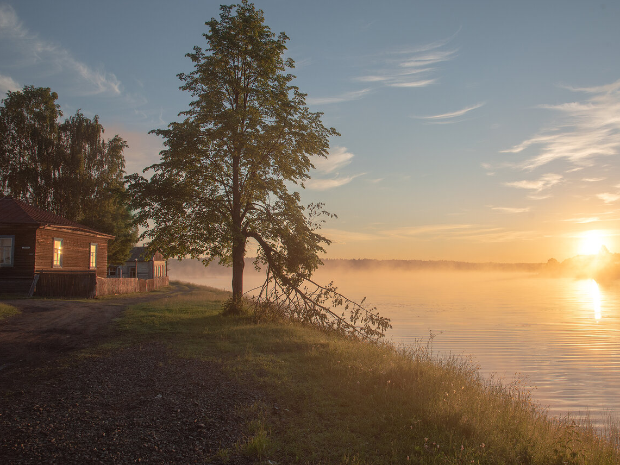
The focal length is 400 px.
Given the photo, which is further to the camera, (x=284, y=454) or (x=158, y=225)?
(x=158, y=225)

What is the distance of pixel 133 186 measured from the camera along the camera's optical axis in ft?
57.8

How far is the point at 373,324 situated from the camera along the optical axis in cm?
1643

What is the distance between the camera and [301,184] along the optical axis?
2070 cm

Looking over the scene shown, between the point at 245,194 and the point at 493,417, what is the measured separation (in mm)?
14617

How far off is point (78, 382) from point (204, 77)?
14.3 m

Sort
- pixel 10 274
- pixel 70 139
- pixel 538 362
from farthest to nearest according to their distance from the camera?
pixel 70 139 → pixel 10 274 → pixel 538 362

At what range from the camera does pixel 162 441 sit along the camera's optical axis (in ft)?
20.3

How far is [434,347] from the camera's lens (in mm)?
18490

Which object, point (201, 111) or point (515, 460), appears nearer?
point (515, 460)

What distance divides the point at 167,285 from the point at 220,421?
162 ft

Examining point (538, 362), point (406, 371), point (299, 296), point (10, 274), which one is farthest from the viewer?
point (10, 274)

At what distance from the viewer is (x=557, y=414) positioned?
1045 centimetres

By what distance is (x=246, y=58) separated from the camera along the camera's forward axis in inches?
732

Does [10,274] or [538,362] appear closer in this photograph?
[538,362]

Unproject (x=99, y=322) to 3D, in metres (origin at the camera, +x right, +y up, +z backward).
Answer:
(-8.76, -3.77, -16.59)

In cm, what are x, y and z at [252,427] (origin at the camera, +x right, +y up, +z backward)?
(-98, -332, -672)

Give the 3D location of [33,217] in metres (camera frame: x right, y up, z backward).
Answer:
(-18.39, 0.99, -26.61)

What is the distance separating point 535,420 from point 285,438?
5146 mm

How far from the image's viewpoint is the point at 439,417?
6.99 m

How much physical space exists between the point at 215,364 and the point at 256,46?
1447 centimetres

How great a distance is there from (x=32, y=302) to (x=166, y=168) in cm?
1138

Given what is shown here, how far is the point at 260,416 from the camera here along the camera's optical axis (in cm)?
708
